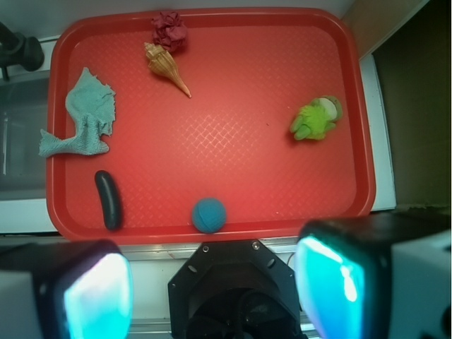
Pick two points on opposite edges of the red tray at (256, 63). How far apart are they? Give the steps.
True span ≈ 40.0 cm
Opposite edges: (50, 132), (366, 117)
Span in the image = √((366 - 50)² + (132 - 117)²) = 316 px
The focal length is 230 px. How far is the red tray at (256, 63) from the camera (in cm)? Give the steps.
Distance from the camera = focal length × true span / span in the image = 230 × 40.0 / 316 = 29.1 cm
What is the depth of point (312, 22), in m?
0.308
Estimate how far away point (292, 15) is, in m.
0.303
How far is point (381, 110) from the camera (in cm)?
30.6
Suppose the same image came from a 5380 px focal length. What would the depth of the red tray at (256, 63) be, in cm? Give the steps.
Distance from the camera = focal length × true span / span in the image = 5380 × 40.0 / 316 = 681.0 cm
